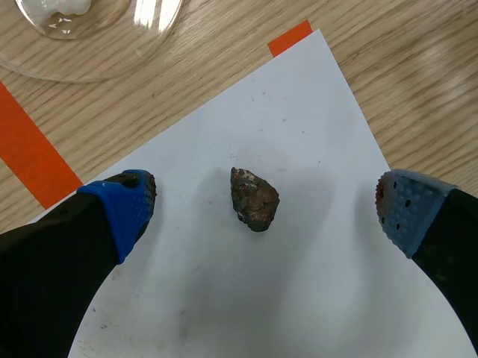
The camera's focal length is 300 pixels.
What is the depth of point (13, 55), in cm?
11.1
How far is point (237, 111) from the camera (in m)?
0.124
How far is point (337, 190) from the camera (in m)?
0.135
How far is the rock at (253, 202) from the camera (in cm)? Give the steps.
Physical size ≈ 2.0 cm
Edge pixels: (231, 189), (274, 214)
Size in pixels = √((274 − 231)² + (214 − 189)²) = 50 px
Depth = focal length × physical size / size in pixels = 300 × 2.0 / 50 = 12.0 cm
